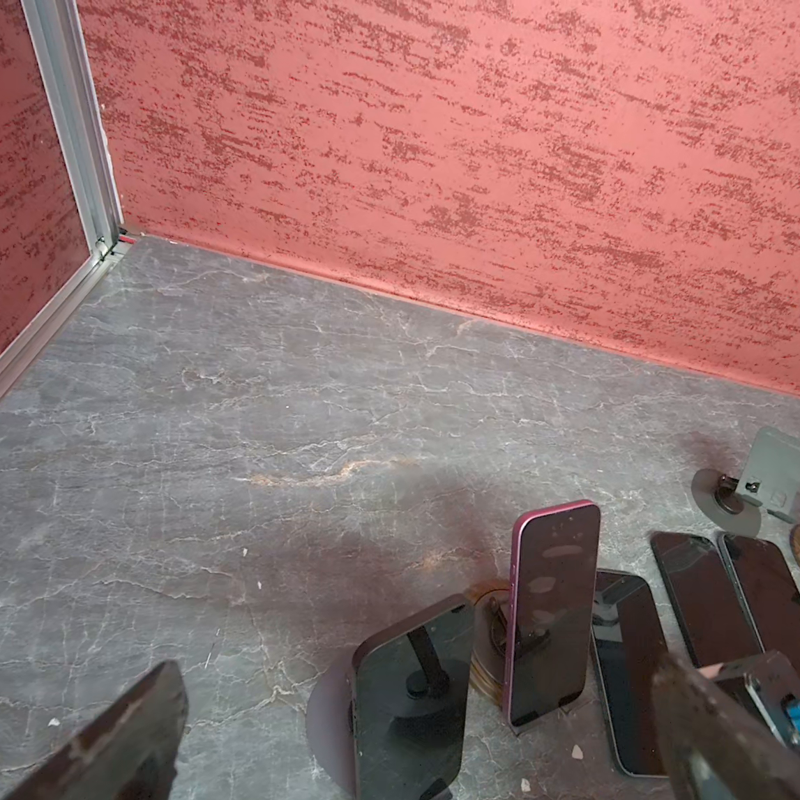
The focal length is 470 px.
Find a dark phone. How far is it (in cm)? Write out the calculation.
Pixel: (556, 536)
Edge pixels: (543, 714), (558, 506)
Apparent size = sqrt((558 - 543)**2 + (714 - 506)**2) = 209 px
Real size ~ 14.8 cm
Distance from the camera = focal length * real size / apparent size = 470 * 14.8 / 209 = 33.3 cm
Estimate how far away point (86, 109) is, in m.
0.515
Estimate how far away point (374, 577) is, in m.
0.395
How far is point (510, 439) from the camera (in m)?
0.530
